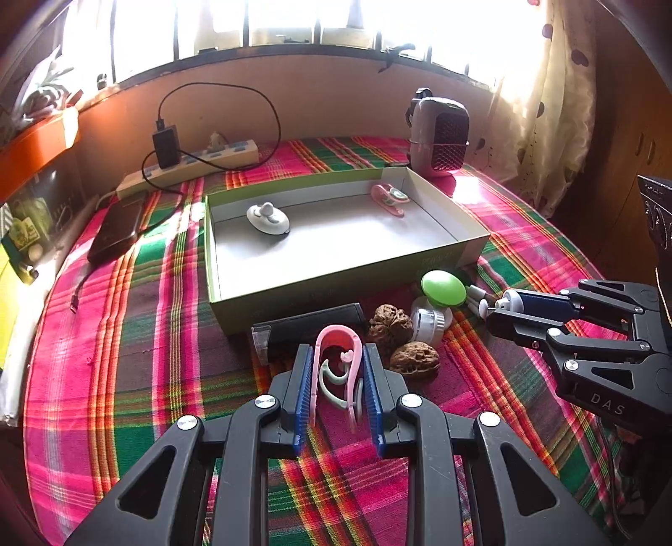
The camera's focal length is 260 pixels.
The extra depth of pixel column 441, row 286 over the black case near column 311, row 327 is 22 millimeters.
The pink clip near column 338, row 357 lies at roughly 120 millimeters from the camera.
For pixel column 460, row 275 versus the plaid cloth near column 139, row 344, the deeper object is pixel column 460, row 275.
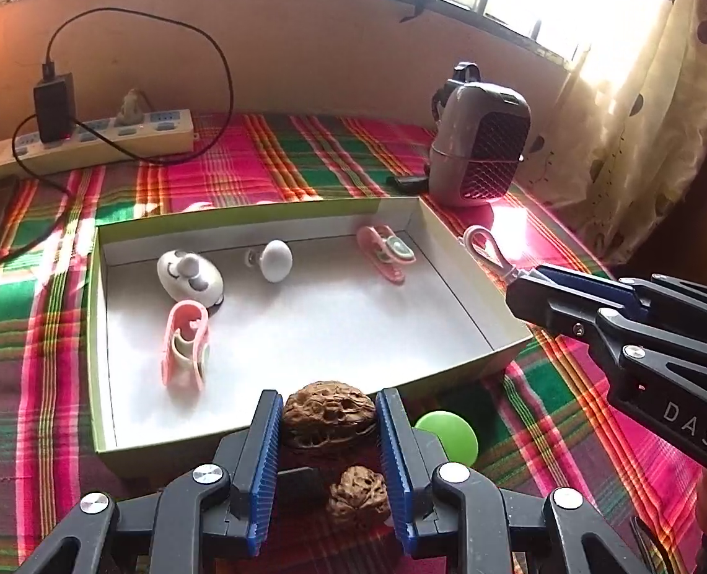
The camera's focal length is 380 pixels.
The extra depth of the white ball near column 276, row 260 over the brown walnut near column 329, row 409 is 124 millimeters.
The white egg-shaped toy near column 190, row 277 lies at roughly 203 millimeters from the camera.
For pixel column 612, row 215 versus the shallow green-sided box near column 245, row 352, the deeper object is pixel column 612, row 215.
